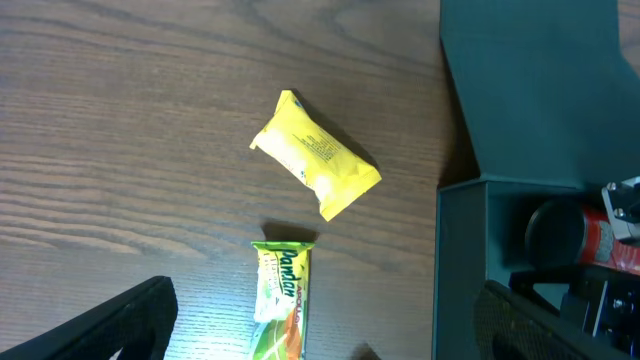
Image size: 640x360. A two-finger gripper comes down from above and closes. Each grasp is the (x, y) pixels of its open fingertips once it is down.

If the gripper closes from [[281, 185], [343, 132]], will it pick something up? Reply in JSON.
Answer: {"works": true}

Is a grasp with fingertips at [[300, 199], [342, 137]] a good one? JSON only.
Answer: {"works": true}

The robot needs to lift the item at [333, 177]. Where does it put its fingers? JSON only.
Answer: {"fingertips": [[279, 179], [334, 129]]}

